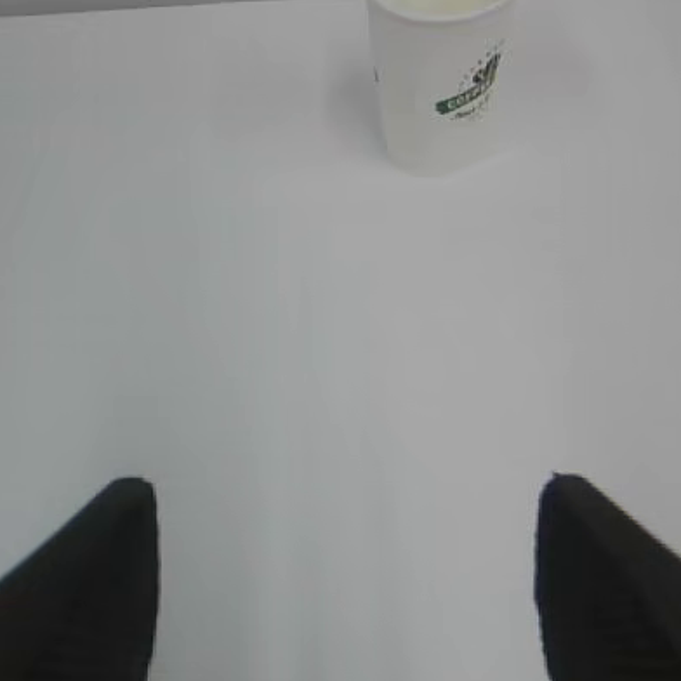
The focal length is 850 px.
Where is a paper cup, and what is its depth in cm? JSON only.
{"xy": [445, 46], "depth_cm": 42.3}
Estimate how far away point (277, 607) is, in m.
0.364
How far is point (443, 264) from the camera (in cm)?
47.3
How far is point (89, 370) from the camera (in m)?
0.441
